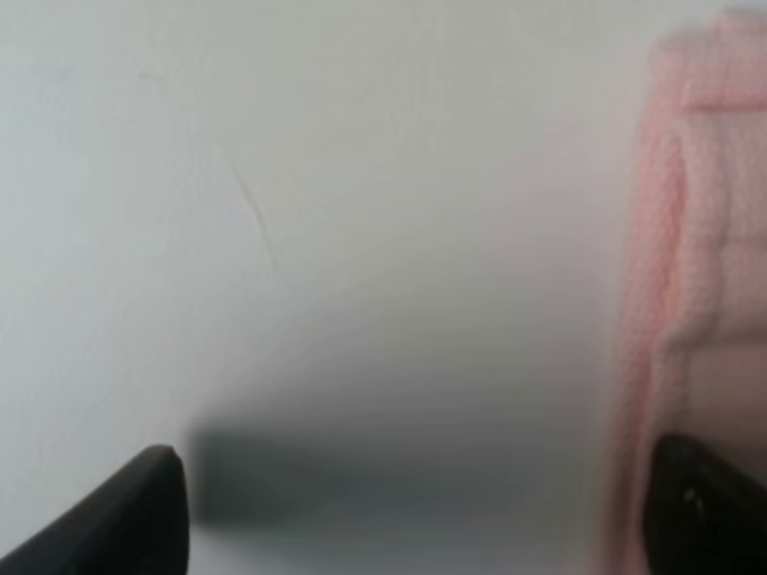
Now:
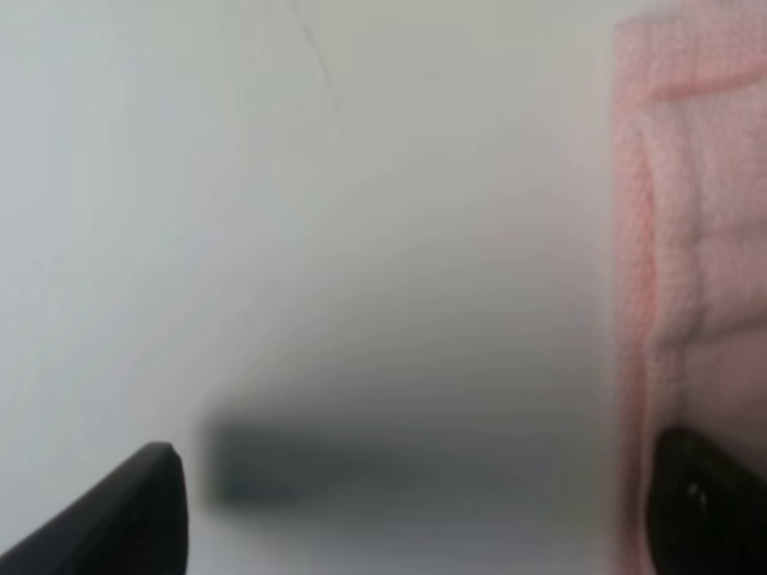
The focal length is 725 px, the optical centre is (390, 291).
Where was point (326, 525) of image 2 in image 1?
out of view
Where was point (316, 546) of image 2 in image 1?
out of view
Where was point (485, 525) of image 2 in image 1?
out of view
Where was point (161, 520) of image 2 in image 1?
on the gripper
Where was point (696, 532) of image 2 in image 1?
on the gripper
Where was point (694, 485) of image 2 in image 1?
on the gripper
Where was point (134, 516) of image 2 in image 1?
on the gripper
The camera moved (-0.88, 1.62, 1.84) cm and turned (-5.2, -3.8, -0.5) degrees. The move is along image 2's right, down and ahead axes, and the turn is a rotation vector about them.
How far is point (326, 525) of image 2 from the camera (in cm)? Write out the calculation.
Same point in image 1: out of view, so can't triangulate
Depth by eye: about 13.3 cm
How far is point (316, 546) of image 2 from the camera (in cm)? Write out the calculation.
Same point in image 1: out of view, so can't triangulate
Depth by eye: about 13.5 cm
